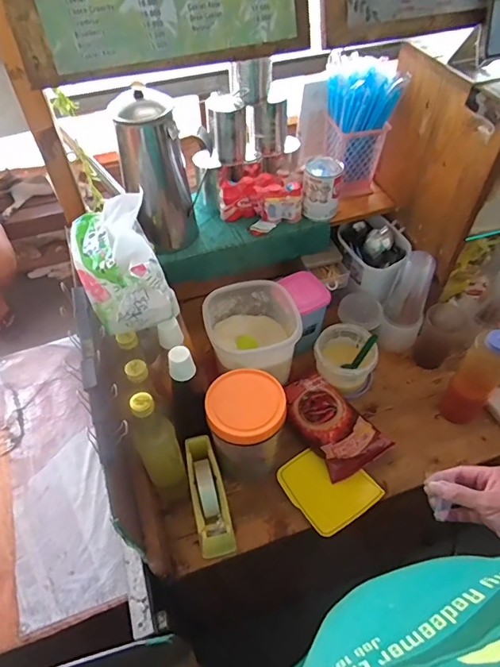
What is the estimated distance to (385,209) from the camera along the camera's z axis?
96.1 centimetres

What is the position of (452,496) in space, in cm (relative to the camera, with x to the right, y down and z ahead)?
(23.6, 19.0, 52.5)

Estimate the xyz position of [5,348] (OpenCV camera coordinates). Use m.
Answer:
(-1.045, 0.063, 1.929)

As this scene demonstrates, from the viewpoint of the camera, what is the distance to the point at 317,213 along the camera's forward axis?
2.945ft

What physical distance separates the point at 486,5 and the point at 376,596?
2.514 feet

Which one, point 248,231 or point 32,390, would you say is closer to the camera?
point 248,231

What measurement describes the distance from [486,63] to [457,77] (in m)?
0.051

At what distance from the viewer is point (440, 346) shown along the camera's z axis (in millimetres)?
930

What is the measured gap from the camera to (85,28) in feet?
1.679

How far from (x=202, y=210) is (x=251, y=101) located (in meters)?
0.228

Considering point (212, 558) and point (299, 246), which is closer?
point (212, 558)

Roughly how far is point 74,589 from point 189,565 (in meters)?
0.223

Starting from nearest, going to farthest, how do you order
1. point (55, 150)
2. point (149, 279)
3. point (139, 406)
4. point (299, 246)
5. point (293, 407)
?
1. point (139, 406)
2. point (149, 279)
3. point (55, 150)
4. point (293, 407)
5. point (299, 246)

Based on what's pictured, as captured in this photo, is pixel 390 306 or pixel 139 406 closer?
pixel 139 406

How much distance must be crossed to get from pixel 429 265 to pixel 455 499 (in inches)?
18.09

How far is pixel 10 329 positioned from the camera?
2046mm

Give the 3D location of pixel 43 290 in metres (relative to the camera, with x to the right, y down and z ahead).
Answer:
(-0.985, -0.206, 2.145)

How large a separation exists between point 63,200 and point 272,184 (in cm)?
38.5

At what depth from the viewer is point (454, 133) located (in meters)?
0.744

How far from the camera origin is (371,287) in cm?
93.2

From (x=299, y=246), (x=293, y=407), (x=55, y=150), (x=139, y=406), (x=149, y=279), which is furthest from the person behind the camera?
(x=299, y=246)

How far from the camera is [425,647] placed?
320 millimetres

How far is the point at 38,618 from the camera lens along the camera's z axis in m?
0.743
